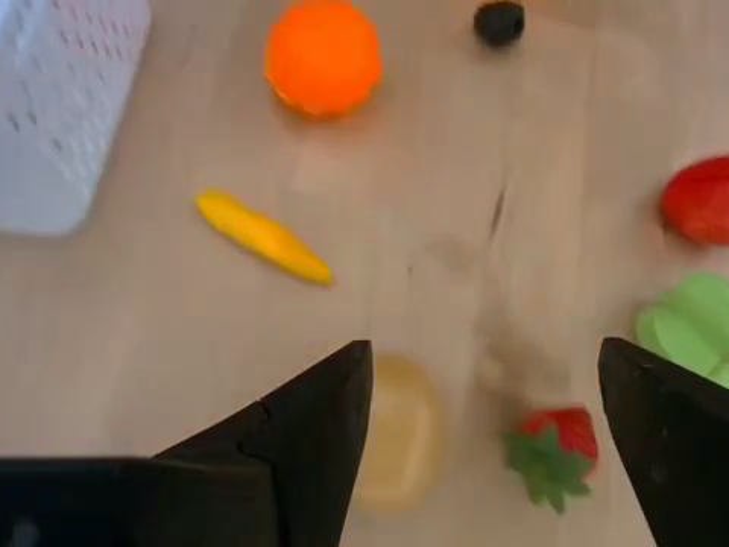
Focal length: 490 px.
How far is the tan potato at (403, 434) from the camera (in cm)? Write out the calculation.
Physical size: about 5.2 cm
Opposite edges: (392, 509), (414, 363)
Size in pixels = sqrt((414 - 392)^2 + (509 - 363)^2) = 148 px
Depth = focal length * physical size / size in pixels = 490 * 5.2 / 148 = 17.2 cm
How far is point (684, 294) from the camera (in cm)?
21.3
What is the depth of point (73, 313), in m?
0.20
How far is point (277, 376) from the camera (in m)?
0.20
